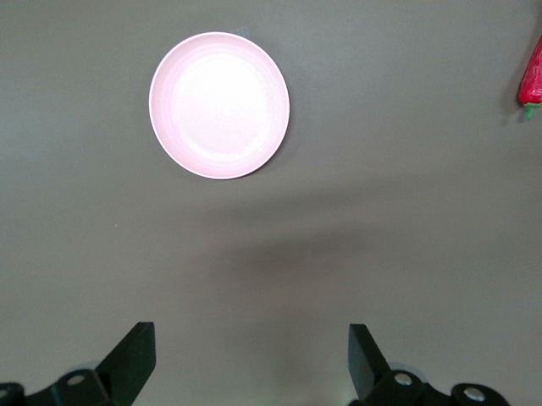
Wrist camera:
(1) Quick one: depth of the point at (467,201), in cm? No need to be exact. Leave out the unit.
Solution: 49
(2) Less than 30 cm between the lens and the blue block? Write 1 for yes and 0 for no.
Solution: Not visible.
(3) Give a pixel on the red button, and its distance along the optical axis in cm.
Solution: No red button in view.
